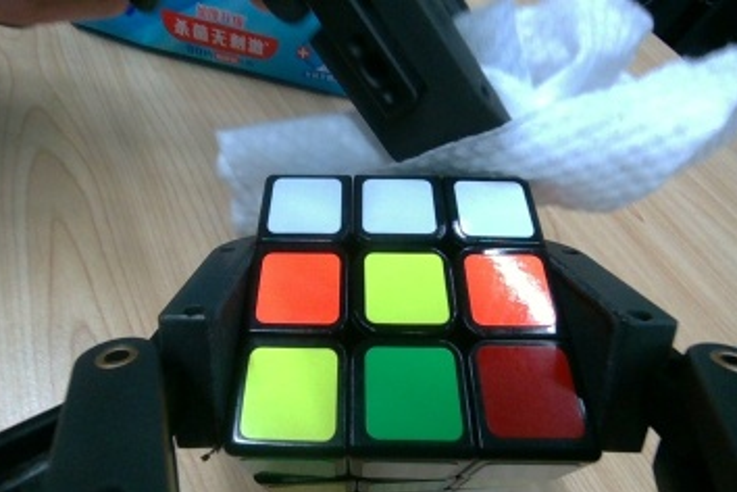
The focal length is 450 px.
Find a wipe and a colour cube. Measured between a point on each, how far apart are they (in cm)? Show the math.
Wipe: at (606, 130), depth ~ 9.5 cm
Colour cube: at (411, 399), depth ~ 6.2 cm
Difference across the image ~ 6.5 cm
Depth difference = 9.5 - 6.2 = 3.3 cm
Total distance = sqrt(difference across the image**2 + depth difference**2) = sqrt(6.5**2 + 3.3**2) = 7.3 cm
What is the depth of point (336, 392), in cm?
6.3
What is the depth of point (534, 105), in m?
0.096
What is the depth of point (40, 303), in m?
0.163
